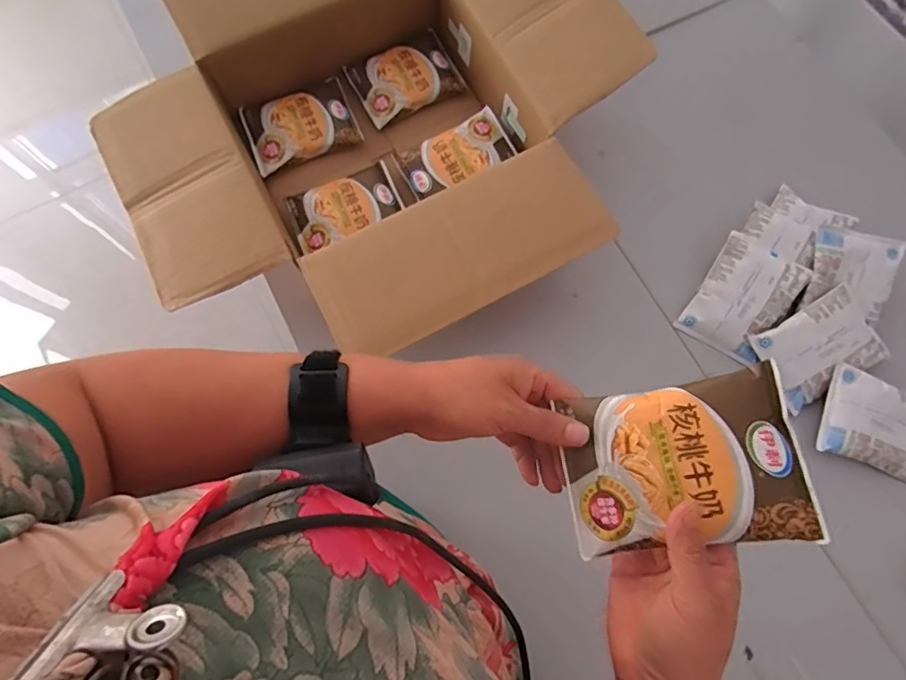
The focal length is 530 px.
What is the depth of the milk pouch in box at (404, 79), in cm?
68.5
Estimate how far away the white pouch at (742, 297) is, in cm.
61.0
